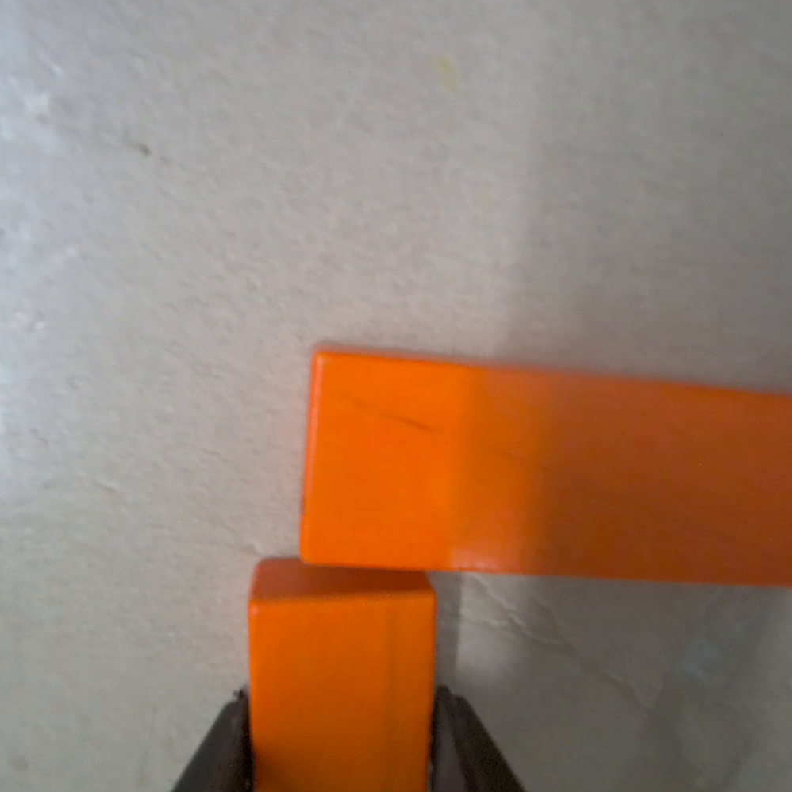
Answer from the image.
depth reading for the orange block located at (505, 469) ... 7.8 cm
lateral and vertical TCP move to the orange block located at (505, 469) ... 2.3 cm right and 4.9 cm up
